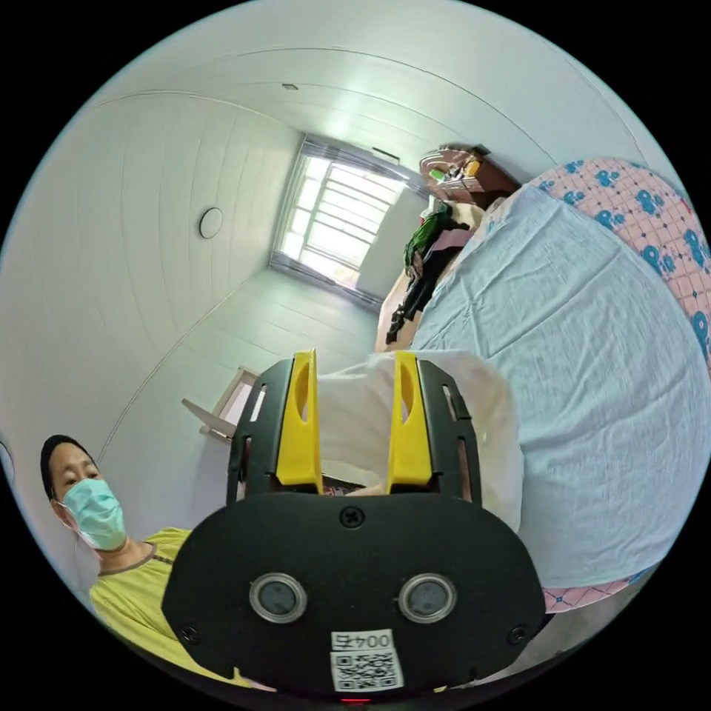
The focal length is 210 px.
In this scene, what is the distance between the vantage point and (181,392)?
211.0cm

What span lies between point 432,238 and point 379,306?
8.744 ft

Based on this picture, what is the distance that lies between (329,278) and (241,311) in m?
1.85

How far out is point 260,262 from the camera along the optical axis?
3.78m

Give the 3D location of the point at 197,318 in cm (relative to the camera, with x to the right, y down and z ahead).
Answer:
(-256.7, -66.9, 271.0)

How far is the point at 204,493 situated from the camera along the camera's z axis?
1.61m

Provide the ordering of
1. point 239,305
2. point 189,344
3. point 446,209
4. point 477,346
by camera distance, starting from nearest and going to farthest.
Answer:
point 477,346, point 446,209, point 189,344, point 239,305

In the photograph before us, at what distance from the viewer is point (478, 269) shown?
0.68m

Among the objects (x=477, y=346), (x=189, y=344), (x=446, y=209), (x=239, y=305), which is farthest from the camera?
(x=239, y=305)

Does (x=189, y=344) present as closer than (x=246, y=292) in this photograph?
Yes

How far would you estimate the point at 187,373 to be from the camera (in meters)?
2.28

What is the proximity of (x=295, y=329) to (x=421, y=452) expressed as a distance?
3.57 metres

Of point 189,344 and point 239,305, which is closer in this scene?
point 189,344

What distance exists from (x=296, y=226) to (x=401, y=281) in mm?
2451

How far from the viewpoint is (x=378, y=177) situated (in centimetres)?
256.8

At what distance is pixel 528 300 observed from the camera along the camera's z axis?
0.41 m

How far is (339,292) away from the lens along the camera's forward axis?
4.17 meters

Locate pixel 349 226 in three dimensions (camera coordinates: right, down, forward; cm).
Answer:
(-12.1, -243.9, 330.9)

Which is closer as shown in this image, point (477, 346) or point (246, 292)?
point (477, 346)

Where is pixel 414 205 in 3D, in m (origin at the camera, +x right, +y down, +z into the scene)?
(0.932, -2.494, 2.714)

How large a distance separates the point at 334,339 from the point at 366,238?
76.95 inches

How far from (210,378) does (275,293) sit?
2.08m

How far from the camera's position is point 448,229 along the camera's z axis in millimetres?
1405
